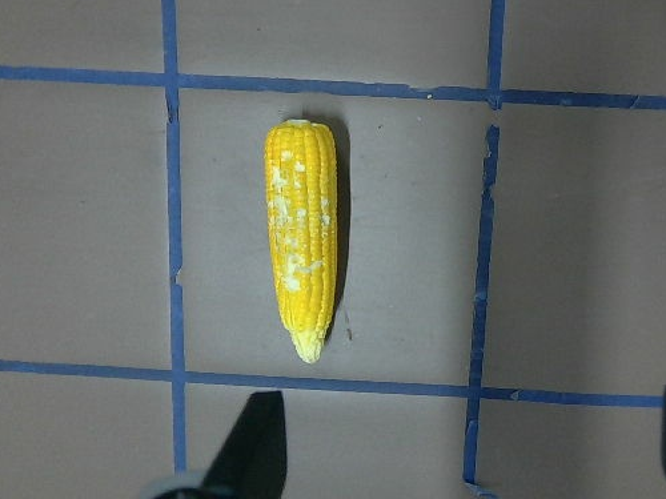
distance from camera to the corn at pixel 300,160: 16.4 in.
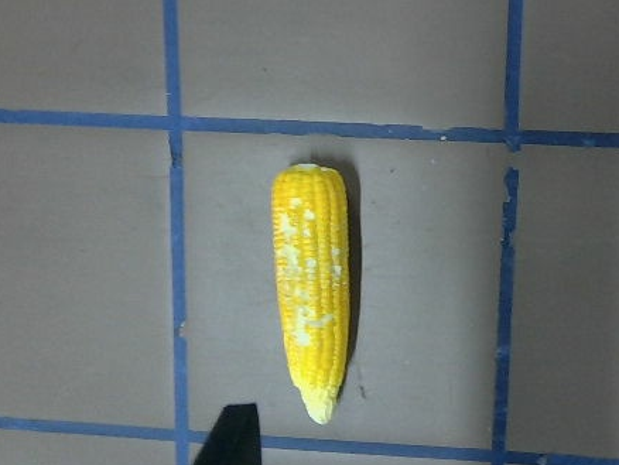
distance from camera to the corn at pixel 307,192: 17.4 in.
